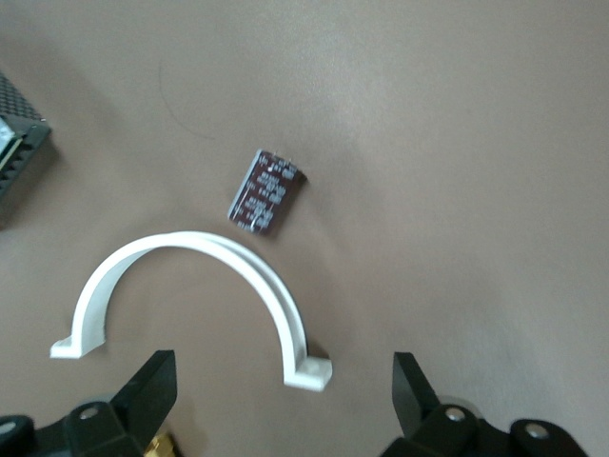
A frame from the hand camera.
**Question:** Which of the dark brown electrolytic capacitor or the white curved clip sits with a smaller gap to the image's lower border?
A. the dark brown electrolytic capacitor
B. the white curved clip
**Answer:** B

**Question:** If a horizontal line sweeps up the photo from its bottom edge, which would it touch first, the white curved clip or the dark brown electrolytic capacitor?
A. the white curved clip
B. the dark brown electrolytic capacitor
**Answer:** A

